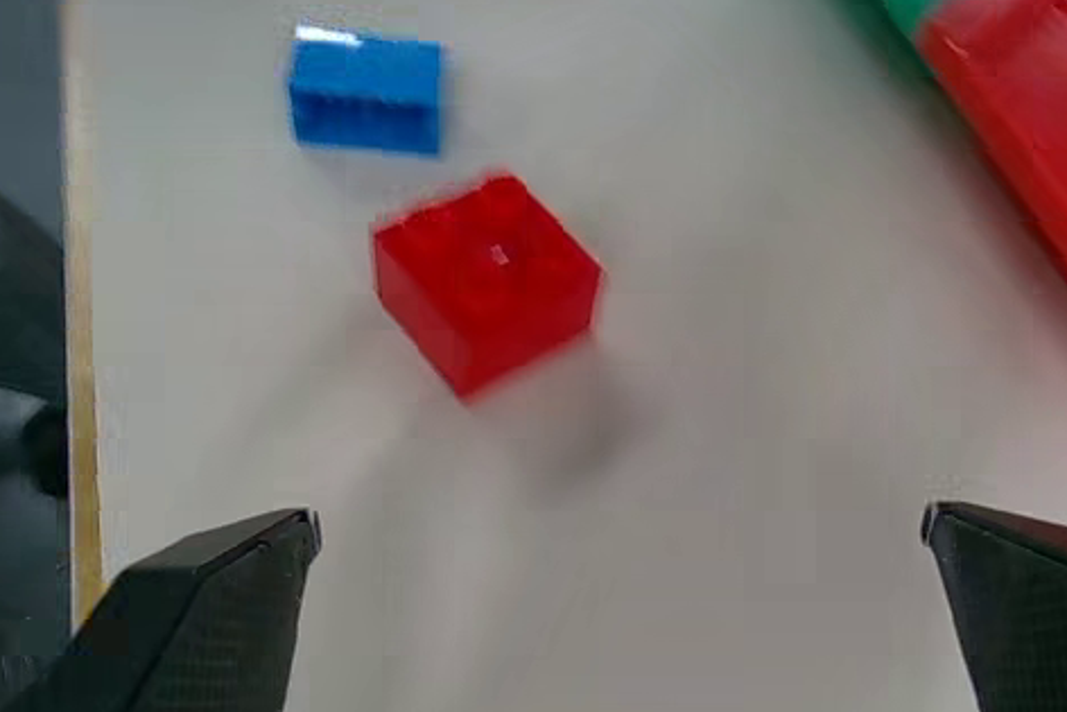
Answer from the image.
Prompt: Depth to the blue block at (367, 91), please.
(a) 99 mm
(b) 50 mm
(c) 25 mm
(d) 195 mm
Response: (d)

Prompt: Determine the physical width of the blue block at (367, 91).
(a) 71 mm
(b) 8 mm
(c) 34 mm
(d) 16 mm
Response: (c)

Prompt: How far is the red block at (484, 281) from me, looking through this camera?
(a) 370 mm
(b) 169 mm
Response: (b)

